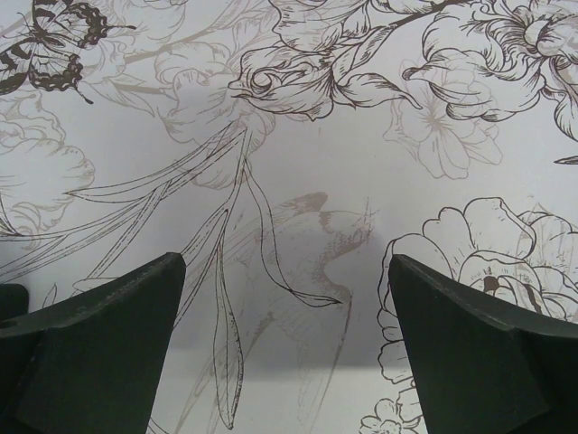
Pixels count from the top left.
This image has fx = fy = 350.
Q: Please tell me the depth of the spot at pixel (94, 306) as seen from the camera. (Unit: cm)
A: It's about 9.0 cm away.
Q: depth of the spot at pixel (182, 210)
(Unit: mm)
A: About 167 mm from the camera.
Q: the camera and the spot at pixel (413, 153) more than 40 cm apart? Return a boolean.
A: False
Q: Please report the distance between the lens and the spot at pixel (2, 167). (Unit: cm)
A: Somewhere near 17.4 cm.
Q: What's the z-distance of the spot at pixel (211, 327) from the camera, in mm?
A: Maybe 158 mm.
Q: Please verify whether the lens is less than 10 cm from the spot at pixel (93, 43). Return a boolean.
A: False
